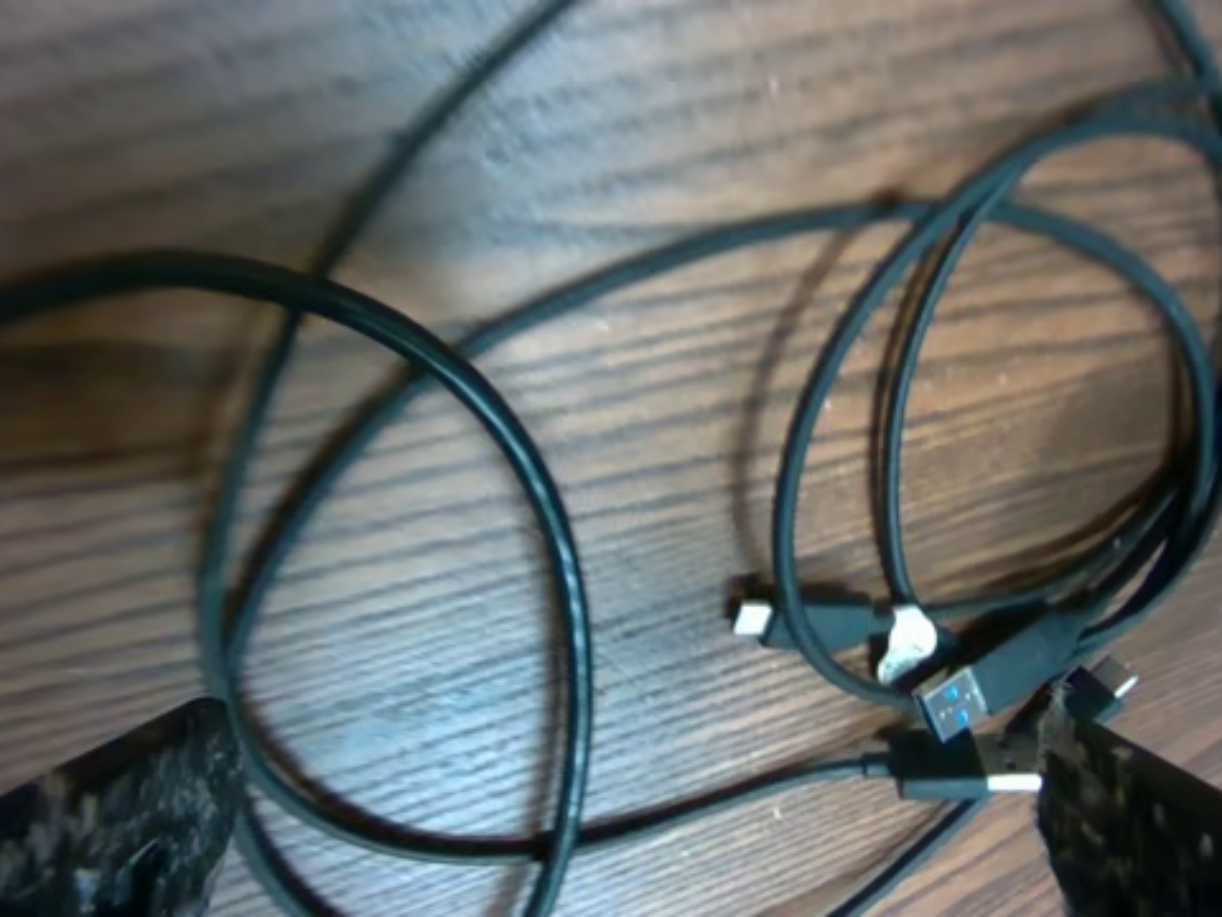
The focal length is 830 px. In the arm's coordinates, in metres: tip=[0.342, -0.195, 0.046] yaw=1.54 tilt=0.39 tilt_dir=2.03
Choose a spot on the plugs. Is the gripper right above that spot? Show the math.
Plugs: pixel (953, 701)
Going straight down, the gripper lands at: (540, 570)
Offset right in the picture ≈ 0.085 m
Offset up in the picture ≈ -0.037 m
Picture right, in the arm's axes = (cos(yaw), sin(yaw)) = (cos(1.54), sin(1.54)) = (0.031, 1.000)
Picture up, in the arm's axes = (-sin(yaw), cos(yaw)) = (-1.000, 0.031)
Move = offset right × picture right + offset up × picture up = 0.085 × (0.031, 1.000) + (-0.037) × (-1.000, 0.031) = (0.040, 0.084) m
Target = tip + move = (0.342, -0.195) + (0.040, 0.084) = (0.382, -0.111) m
Length of the move = √(0.040² + 0.084²) = 0.093 m
Lined up (within 0.02 m)? 0.093 ≥ 0.02, so no
